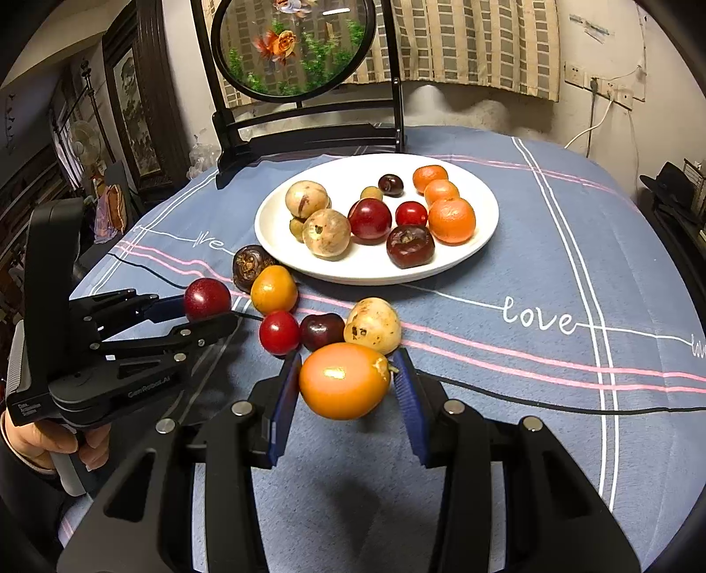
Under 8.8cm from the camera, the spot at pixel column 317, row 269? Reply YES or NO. NO
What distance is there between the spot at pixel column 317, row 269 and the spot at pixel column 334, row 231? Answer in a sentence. The distance separating the spot at pixel column 317, row 269 and the spot at pixel column 334, row 231 is roughly 4.7cm.
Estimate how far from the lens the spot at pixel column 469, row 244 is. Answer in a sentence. Judging by eye, the spot at pixel column 469, row 244 is 22.6cm from the camera.
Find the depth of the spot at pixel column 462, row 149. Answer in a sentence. Seen from the camera, the spot at pixel column 462, row 149 lies at a depth of 39.1cm.
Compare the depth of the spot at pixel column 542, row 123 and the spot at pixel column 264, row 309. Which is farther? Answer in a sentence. Between the spot at pixel column 542, row 123 and the spot at pixel column 264, row 309, the greater distance from the camera belongs to the spot at pixel column 542, row 123.
